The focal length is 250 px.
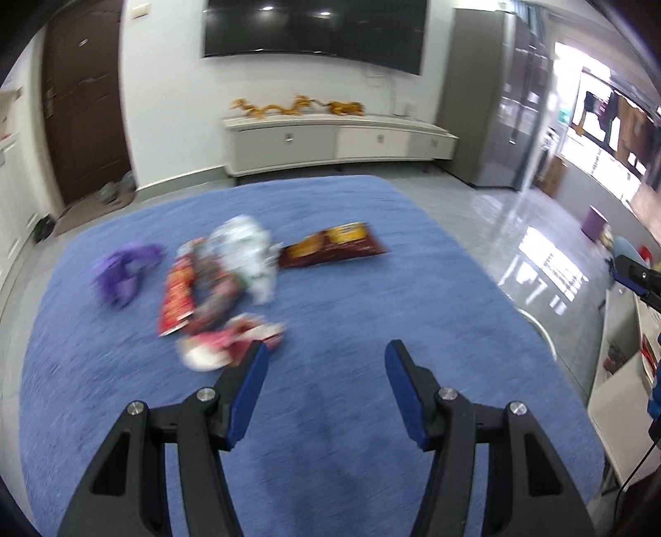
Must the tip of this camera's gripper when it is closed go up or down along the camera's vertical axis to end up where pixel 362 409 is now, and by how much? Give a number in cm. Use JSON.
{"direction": "down", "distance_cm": 5.9}

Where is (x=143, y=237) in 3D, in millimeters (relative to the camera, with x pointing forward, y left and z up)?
(278, 253, 56)

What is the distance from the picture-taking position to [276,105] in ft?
4.028

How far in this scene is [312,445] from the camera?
14.2 cm

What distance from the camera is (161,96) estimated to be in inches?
36.36

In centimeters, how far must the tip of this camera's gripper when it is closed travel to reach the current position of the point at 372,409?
7.5

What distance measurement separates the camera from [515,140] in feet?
5.401

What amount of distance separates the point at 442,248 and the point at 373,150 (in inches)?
59.65

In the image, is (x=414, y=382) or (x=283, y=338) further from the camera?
(x=283, y=338)

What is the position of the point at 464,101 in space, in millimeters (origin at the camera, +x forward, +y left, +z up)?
(1541, -1185, 1519)

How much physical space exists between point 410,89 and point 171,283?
2249 mm

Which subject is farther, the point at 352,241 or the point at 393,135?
the point at 393,135

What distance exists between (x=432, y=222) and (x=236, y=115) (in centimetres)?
145.5

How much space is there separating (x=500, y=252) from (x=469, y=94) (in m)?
1.443

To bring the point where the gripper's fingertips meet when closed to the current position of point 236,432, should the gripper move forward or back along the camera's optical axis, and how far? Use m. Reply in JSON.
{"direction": "back", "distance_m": 0.064}

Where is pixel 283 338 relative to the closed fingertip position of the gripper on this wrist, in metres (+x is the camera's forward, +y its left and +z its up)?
(0.069, 0.035, -0.014)

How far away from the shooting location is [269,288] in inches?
9.27

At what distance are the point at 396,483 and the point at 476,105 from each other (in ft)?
7.839

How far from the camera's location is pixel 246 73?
42.19 inches

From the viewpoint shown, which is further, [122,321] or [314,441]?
[122,321]

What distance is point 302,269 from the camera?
0.842 ft

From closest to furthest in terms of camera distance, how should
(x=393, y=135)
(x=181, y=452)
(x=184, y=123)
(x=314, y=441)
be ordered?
(x=181, y=452), (x=314, y=441), (x=184, y=123), (x=393, y=135)

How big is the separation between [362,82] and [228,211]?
5.740 feet

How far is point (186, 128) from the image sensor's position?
3.769 feet

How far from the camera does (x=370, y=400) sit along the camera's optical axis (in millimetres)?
168

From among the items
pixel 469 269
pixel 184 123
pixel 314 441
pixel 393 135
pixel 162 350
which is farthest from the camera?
pixel 393 135

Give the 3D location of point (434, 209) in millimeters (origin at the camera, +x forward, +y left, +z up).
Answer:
(1445, -674, 428)
